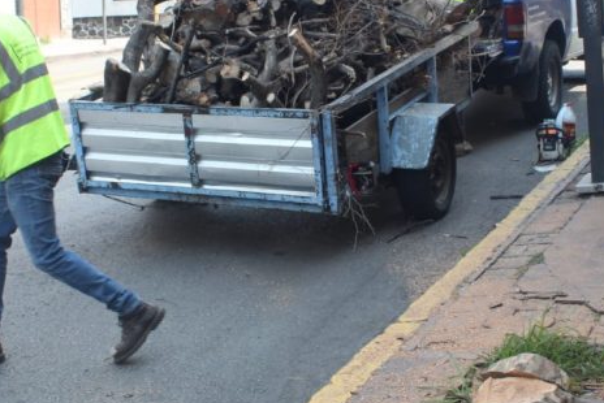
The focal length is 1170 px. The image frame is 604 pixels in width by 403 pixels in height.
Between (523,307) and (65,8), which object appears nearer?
(523,307)

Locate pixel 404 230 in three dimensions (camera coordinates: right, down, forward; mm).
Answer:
(655, 187, 7493)

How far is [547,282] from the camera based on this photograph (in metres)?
5.62

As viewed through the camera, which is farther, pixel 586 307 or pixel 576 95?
pixel 576 95

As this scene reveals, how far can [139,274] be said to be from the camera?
264 inches

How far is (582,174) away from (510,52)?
202 centimetres

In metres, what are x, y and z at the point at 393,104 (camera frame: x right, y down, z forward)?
(0.58, -0.61, 7.33)

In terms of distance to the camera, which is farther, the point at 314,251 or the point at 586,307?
the point at 314,251

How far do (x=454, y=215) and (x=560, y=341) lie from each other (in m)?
3.30

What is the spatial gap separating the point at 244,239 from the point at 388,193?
1.63m

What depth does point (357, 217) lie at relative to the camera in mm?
7558

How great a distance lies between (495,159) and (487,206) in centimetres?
166

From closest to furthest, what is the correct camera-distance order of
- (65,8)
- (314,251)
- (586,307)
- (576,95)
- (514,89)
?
(586,307), (314,251), (514,89), (576,95), (65,8)

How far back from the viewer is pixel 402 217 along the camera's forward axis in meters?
7.85

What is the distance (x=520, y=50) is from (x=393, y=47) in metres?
2.55

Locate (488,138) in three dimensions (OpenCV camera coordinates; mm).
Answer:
(1687, -570, 10534)

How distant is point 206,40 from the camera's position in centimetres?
751

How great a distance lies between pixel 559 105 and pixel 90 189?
18.2ft

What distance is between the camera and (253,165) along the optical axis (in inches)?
262

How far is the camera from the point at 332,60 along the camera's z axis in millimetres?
6976

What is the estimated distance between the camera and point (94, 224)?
7.91 meters

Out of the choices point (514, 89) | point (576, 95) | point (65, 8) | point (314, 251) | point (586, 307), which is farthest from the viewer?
point (65, 8)

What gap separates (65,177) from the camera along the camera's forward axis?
9446mm
